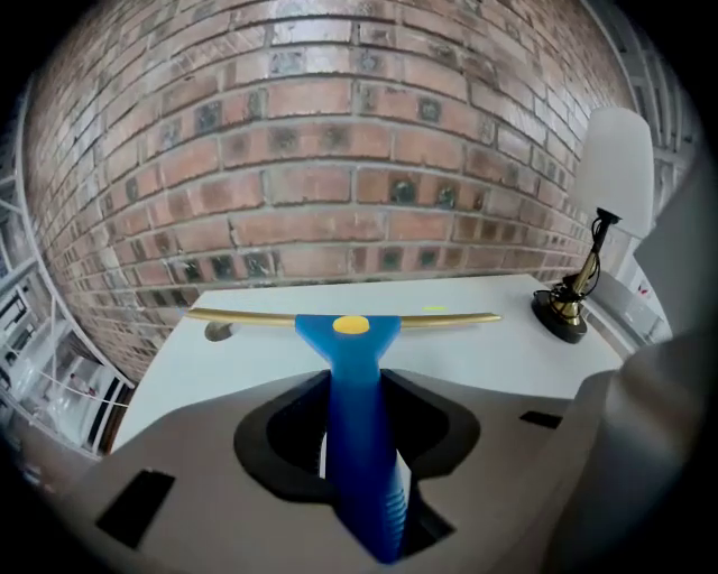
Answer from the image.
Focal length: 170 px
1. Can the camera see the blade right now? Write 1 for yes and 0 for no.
1
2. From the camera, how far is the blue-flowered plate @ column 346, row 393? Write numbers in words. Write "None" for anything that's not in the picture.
None
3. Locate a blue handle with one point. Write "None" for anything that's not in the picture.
column 359, row 414
